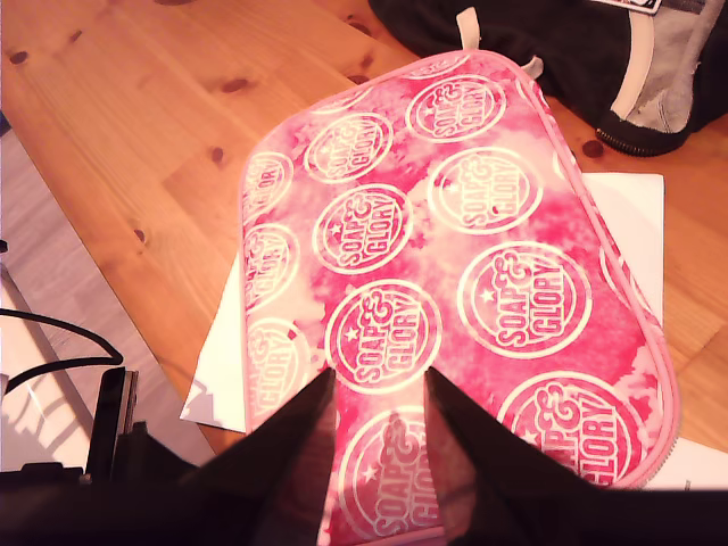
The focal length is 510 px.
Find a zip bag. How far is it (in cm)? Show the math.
Pixel: (455, 262)
Edges: (244, 344), (618, 251)
Apparent size = √((618 − 244)² + (344 − 251)²) = 385 px
Real size ≈ 17.8 cm
Distance from the camera = focal length × real size / apparent size = 510 × 17.8 / 385 = 23.6 cm
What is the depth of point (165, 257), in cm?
43.3
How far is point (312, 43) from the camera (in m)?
0.503
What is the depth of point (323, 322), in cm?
24.7
